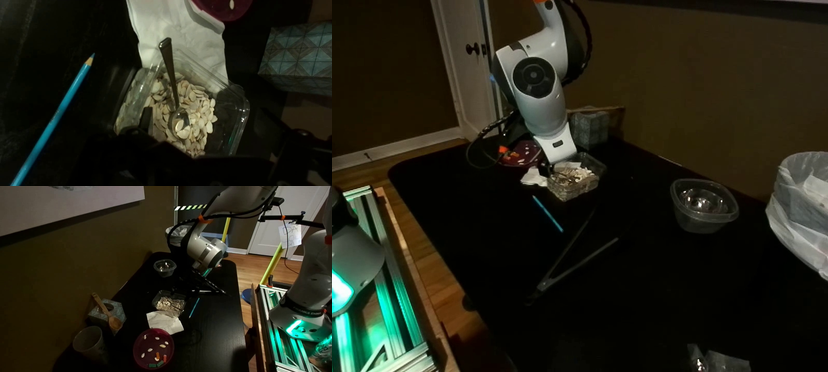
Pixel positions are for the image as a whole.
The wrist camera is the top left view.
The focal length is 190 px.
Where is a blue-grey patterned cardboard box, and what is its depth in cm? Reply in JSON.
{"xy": [298, 51], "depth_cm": 36.8}
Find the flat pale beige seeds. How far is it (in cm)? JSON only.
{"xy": [198, 116], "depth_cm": 28.2}
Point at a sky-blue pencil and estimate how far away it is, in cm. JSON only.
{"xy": [54, 119], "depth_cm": 18.7}
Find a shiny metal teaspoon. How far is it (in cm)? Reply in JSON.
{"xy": [174, 87], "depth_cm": 20.7}
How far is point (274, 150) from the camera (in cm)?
13.1
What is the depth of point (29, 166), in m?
0.180
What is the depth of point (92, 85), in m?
0.212
